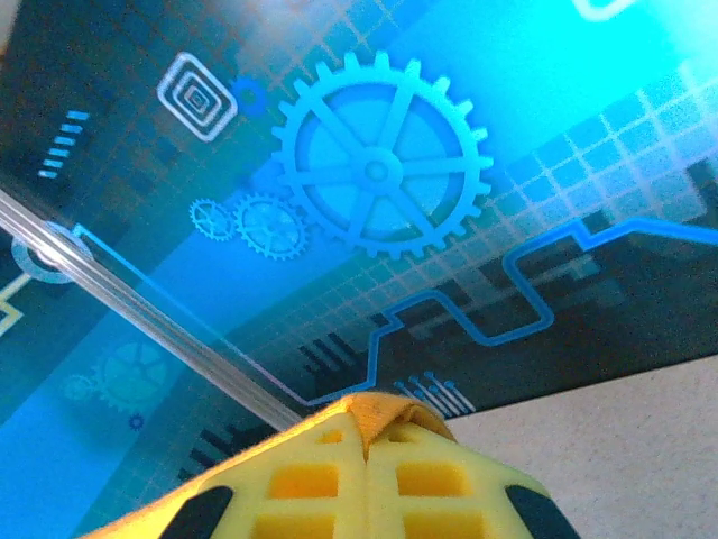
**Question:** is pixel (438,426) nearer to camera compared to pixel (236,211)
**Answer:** yes

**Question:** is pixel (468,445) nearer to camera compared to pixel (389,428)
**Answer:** no

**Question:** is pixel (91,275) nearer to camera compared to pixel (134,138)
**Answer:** no

